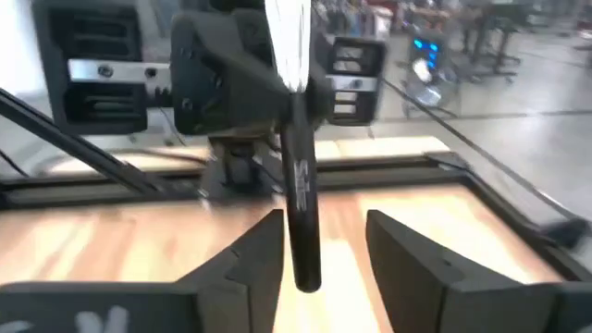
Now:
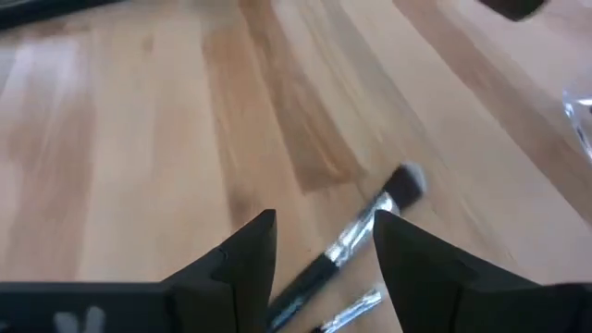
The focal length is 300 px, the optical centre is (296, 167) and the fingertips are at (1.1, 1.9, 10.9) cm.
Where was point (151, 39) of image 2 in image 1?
[174, 241]
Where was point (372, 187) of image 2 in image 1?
out of view
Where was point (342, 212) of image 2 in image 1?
out of view
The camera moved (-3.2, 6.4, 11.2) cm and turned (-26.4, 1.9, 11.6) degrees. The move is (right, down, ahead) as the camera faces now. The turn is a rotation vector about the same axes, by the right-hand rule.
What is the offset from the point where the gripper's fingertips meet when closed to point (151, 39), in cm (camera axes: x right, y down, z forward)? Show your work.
In image 1: (174, 241)
Lens distortion: small
Corrected for the turn = (174, 241) rotated by (26.4, -1.9, -11.6) degrees = (168, 125)
Disparity in y = 125 - 39 = 86 px
Pixels from centre = 125 - 167 = -42 px
Depth = (focal length × move down - pixels from centre × move ahead) / disparity = (300 × 6.4 - (-42) × 11.2) / 86 = (1920 - (-470.4)) / 86 = 2390.4 / 86 = 27.8 cm
Right of the camera ≈ -13.6 cm
Down from the camera ≈ -12.0 cm
Offset = (right, down, depth) - fingertips = (-13.6, -12.0, 27.8) - (1.1, 1.9, 10.9) = (-14.7, -13.9, 16.9) cm
Between the fingers? no
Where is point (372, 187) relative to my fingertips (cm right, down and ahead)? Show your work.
In image 1: out of view, so can't triangulate
Estimated depth ≈ 16.8 cm
Right of the camera = (x - centre x) × depth / focal length = (372 - 296) × 16.8 / 300 = 4.3 cm
Down from the camera = (y - centre y) × depth / focal length = (187 - 167) × 16.8 / 300 = 1.1 cm
Offset = (right, down, depth) - fingertips = (4.3, 1.1, 16.8) - (1.1, 1.9, 10.9) = (3.2, -0.8, 5.9) cm
Between the fingers? no
